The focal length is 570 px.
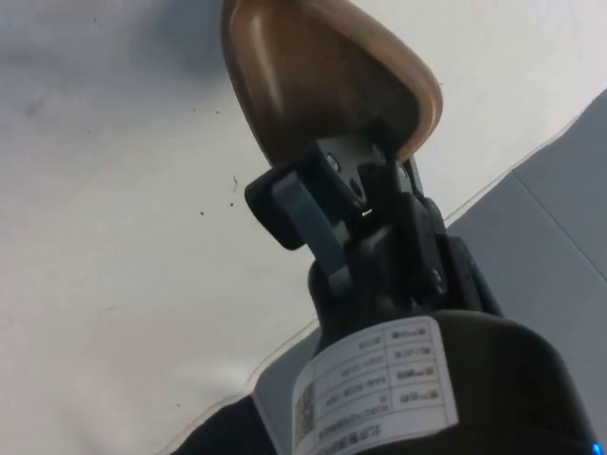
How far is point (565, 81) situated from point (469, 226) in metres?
0.67

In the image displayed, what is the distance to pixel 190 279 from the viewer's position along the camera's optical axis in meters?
0.42

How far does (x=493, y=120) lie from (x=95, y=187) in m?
0.30

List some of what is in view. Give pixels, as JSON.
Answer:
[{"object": "cup", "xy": [322, 76]}]

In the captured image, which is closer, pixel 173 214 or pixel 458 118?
pixel 173 214

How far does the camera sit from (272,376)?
1217mm

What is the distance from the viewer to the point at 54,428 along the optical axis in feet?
1.65

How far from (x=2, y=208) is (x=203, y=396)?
14.97 inches

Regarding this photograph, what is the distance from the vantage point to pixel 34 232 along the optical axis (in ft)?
1.00

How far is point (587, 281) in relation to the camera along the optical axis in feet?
3.23

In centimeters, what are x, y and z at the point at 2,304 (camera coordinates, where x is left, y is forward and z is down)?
(17.6, 33.9, 3.9)

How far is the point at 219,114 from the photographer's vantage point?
0.30 meters

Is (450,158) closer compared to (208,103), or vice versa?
(208,103)

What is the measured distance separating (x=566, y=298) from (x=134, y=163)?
2.936 ft

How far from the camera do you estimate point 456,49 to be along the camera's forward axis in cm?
35.4

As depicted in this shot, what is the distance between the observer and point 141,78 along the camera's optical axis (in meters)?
0.26

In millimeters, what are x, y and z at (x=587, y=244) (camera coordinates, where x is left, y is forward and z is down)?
(-479, 989, 11)

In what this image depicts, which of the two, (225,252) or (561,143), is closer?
(225,252)
